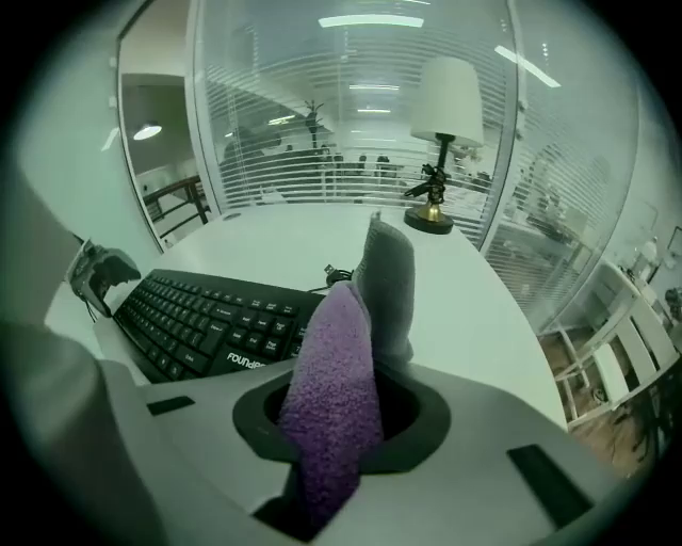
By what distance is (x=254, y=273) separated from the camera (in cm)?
23.7

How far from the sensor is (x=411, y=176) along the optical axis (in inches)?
16.82

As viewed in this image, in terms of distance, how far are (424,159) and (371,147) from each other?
163 mm

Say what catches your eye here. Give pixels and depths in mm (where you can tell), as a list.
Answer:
- keyboard (208,321): 138 mm
- lamp (442,140): 260 mm
- cloth (336,374)

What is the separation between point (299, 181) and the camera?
0.492m

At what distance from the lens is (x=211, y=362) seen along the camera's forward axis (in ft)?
0.359

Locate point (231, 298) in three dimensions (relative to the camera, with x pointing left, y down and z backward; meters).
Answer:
(0.129, 0.028, -0.164)

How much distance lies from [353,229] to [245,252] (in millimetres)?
232

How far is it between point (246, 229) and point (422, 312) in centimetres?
43.2

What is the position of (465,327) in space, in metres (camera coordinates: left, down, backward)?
(-0.142, 0.062, -0.156)

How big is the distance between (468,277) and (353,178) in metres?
0.427

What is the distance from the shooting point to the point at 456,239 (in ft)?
1.077

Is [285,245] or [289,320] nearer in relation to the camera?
[289,320]

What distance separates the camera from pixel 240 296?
165 mm

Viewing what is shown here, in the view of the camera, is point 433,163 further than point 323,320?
Yes

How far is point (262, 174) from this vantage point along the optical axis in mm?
487

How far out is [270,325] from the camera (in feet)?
0.457

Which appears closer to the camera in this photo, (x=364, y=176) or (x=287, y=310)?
(x=287, y=310)
